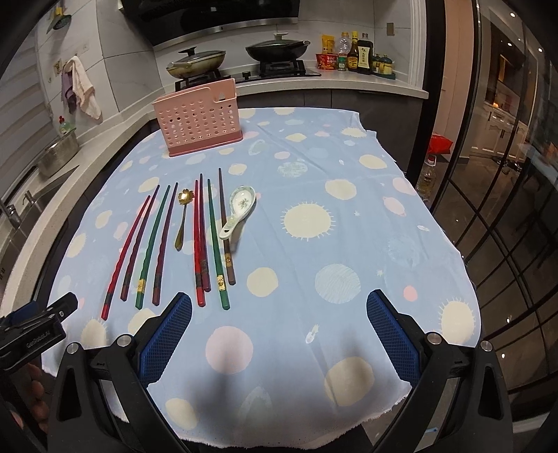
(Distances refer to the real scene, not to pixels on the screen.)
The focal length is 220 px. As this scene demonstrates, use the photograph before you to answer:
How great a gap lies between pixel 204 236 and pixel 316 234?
0.475 ft

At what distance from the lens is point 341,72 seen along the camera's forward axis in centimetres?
89.3

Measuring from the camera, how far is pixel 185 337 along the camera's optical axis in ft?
0.61

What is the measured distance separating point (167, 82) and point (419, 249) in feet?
5.22

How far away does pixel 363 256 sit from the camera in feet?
0.77

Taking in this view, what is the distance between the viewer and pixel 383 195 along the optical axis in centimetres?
30.5

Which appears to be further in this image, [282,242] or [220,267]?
[282,242]

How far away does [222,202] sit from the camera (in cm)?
31.3

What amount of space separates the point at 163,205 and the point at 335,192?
27.9cm

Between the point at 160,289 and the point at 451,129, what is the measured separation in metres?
2.66

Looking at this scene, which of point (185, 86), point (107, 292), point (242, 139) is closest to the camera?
point (107, 292)

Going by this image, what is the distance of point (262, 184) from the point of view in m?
0.34

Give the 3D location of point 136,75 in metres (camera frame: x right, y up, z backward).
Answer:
(-0.766, 0.845, -0.713)

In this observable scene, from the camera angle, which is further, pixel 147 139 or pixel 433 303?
pixel 147 139

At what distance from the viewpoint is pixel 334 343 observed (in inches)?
6.92

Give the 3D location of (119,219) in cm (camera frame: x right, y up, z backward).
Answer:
(-29.5, 2.8, -31.7)

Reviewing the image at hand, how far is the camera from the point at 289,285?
220mm
